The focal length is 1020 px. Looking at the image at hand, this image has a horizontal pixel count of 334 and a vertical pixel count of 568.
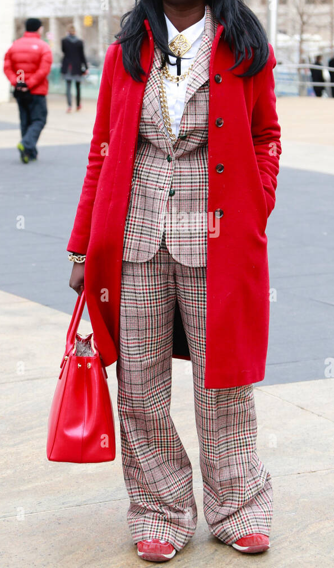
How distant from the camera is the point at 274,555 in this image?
3.17 m

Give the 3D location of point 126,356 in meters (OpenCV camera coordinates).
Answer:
(-0.12, 0.22, 3.11)

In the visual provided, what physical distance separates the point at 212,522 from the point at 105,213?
103 cm

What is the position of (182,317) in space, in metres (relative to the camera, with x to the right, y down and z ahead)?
(0.05, 0.10, 3.11)

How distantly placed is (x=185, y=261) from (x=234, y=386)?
1.30 ft

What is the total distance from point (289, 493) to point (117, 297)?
1.09 meters

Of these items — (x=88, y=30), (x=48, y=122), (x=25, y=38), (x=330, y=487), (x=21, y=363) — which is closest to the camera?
(x=330, y=487)

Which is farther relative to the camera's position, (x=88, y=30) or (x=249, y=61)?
(x=88, y=30)

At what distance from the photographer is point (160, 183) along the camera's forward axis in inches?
117

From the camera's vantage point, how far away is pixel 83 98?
26109 millimetres

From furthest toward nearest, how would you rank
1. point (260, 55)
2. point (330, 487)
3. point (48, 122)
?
point (48, 122) → point (330, 487) → point (260, 55)

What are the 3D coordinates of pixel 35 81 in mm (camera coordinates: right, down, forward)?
(-1670, -2566, 12913)

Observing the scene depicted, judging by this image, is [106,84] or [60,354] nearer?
[106,84]

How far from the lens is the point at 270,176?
121 inches

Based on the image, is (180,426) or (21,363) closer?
(180,426)

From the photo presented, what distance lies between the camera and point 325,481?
3757 mm

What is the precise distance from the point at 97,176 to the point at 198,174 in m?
0.34

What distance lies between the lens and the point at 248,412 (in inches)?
125

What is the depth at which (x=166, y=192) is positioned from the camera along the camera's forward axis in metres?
2.98

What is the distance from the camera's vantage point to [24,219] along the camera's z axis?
362 inches

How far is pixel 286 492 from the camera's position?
12.0 feet

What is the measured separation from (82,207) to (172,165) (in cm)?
33

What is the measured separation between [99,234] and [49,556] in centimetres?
101
